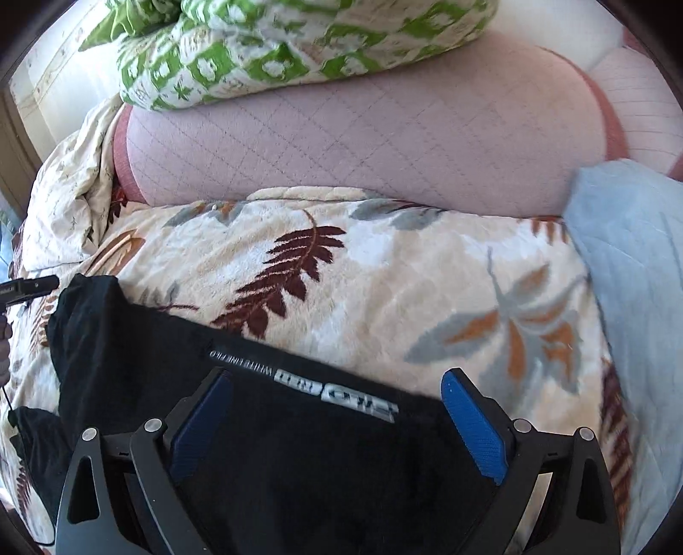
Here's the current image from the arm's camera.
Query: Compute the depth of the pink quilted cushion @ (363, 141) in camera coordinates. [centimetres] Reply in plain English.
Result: The photo places the pink quilted cushion @ (363, 141) at a depth of 23.7 cm.
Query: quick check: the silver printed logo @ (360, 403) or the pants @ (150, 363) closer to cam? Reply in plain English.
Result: Of the silver printed logo @ (360, 403) and the pants @ (150, 363), the camera is closer to the silver printed logo.
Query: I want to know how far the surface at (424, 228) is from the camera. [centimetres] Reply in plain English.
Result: The distance between the camera and the surface at (424, 228) comes out to 23.4 cm.
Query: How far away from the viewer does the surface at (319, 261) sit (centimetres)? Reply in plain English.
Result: The estimated depth of the surface at (319, 261) from the camera is 22.3 cm.
